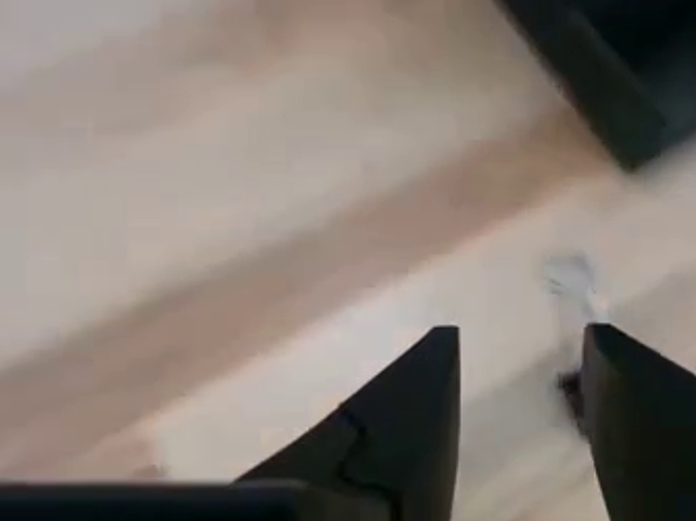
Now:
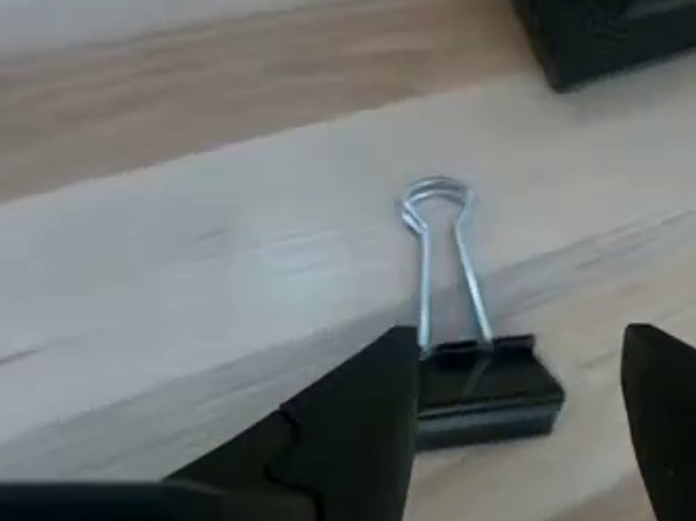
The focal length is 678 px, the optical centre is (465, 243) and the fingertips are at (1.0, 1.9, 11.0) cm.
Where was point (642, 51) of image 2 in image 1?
[683, 137]
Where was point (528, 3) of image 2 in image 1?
[595, 120]
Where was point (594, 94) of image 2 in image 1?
[655, 169]
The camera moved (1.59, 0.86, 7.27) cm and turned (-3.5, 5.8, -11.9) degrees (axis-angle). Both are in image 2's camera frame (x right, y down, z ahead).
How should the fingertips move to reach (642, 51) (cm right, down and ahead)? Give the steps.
In image 1: (683, 137)
Lens distortion: small
Corrected for the turn = (683, 137) rotated by (3.5, -5.8, 11.9) degrees = (632, 138)
Disparity in y = 138 - 51 = 87 px
Pixels from centre = 138 - 243 = -105 px
Depth = (focal length * move down - pixels from centre * move ahead) / disparity = (678 * 0.86 - (-105) * 7.27) / 87 = (583.08 - (-763.35)) / 87 = 1346.43 / 87 = 15.5 cm
Right of the camera = (x - centre x) * depth / focal length = (642 - 465) * 15.5 / 678 = 4.0 cm
Down from the camera = (y - centre y) * depth / focal length = (51 - 243) * 15.5 / 678 = -4.4 cm
Offset = (right, down, depth) - fingertips = (4.0, -4.4, 15.5) - (1.0, 1.9, 11.0) = (3.0, -6.3, 4.5) cm
Between the fingers? no
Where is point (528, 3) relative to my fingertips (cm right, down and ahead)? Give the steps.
In image 1: (595, 120)
Lens distortion: small
Corrected for the turn = (595, 120) rotated by (3.5, -5.8, 11.9) degrees = (553, 102)
Disparity in y = 102 - 3 = 99 px
Pixels from centre = 102 - 243 = -141 px
Depth = (focal length * move down - pixels from centre * move ahead) / disparity = (678 * 0.86 - (-141) * 7.27) / 99 = (583.08 - (-1025.07)) / 99 = 1608.15 / 99 = 16.2 cm
Right of the camera = (x - centre x) * depth / focal length = (528 - 465) * 16.2 / 678 = 1.5 cm
Down from the camera = (y - centre y) * depth / focal length = (3 - 243) * 16.2 / 678 = -5.7 cm
Offset = (right, down, depth) - fingertips = (1.5, -5.7, 16.2) - (1.0, 1.9, 11.0) = (0.5, -7.6, 5.2) cm
Between the fingers? no
